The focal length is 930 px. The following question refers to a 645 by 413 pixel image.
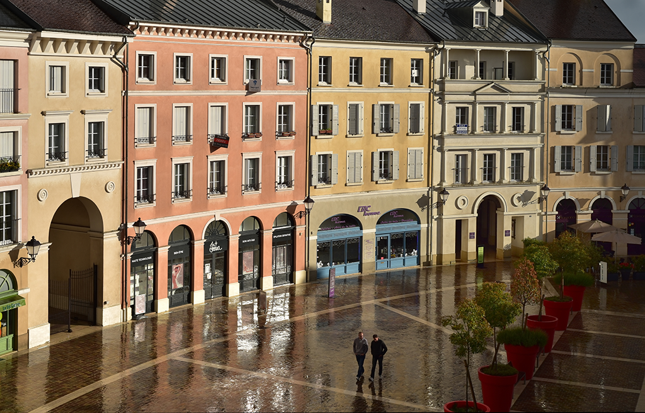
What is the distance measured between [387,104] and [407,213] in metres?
7.55

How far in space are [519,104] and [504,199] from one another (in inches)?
261

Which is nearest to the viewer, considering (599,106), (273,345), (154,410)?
(154,410)

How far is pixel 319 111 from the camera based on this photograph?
58156 mm

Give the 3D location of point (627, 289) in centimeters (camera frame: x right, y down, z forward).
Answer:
(1878, 514, 5738)

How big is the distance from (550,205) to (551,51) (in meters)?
10.8

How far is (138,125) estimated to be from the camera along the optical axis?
158ft

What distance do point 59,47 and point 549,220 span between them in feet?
123

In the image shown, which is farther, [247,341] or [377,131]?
[377,131]

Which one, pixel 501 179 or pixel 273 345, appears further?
pixel 501 179

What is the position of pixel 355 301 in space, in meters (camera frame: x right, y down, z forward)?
(1.89, 5.44, 53.19)

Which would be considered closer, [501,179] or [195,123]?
[195,123]

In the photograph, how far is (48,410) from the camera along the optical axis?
114ft

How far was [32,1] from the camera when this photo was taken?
4350 centimetres

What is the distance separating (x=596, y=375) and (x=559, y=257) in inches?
405

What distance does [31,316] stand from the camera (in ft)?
140

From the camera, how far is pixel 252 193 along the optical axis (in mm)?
54438

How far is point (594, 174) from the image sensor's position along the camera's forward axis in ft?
218

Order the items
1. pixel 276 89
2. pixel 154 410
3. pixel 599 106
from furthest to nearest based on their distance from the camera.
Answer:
pixel 599 106
pixel 276 89
pixel 154 410

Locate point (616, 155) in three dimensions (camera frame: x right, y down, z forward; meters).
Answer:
(20.90, -3.65, 66.31)

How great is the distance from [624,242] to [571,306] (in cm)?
1299

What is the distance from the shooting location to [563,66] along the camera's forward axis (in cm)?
6556

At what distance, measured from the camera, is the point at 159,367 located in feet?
132
